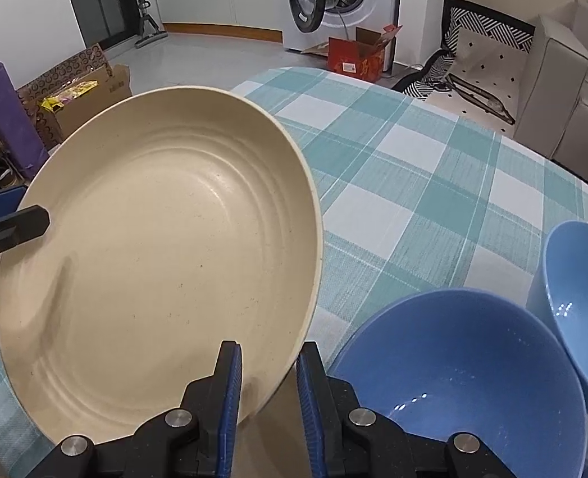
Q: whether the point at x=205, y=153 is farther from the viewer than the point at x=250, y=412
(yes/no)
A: Yes
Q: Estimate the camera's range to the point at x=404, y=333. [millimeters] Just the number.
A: 184
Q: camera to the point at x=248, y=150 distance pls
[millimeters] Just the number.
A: 168
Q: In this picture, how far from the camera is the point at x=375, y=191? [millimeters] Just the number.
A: 361
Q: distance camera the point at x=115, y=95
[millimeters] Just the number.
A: 1043
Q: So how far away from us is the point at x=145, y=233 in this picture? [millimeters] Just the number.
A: 171
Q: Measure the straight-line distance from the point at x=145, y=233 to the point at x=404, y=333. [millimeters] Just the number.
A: 153
